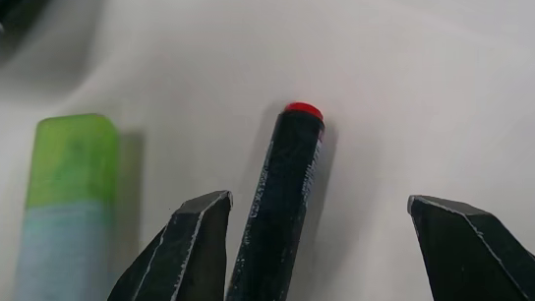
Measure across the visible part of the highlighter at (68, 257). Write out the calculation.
True span ≈ 2.8 cm
Edges: (19, 253), (110, 262)
Span in the image = √((110 − 19)² + (262 − 253)²) = 91 px
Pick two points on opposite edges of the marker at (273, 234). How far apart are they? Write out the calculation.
True span ≈ 1.9 cm
Edges: (245, 228), (299, 240)
Span in the image = √((299 − 245)² + (240 − 228)²) = 55 px
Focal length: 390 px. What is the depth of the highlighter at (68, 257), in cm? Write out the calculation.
Depth = focal length × true span ÷ span in the image = 390 × 2.8 ÷ 91 = 12.0 cm
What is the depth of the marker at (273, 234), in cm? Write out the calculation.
Depth = focal length × true span ÷ span in the image = 390 × 1.9 ÷ 55 = 13.5 cm
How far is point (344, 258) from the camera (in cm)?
14.3
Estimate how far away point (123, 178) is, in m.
0.152
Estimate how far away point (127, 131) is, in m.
0.162
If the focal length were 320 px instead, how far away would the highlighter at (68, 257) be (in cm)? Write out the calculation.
Depth = focal length × true span ÷ span in the image = 320 × 2.8 ÷ 91 = 9.8 cm
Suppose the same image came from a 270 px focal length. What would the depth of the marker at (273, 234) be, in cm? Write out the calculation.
Depth = focal length × true span ÷ span in the image = 270 × 1.9 ÷ 55 = 9.3 cm
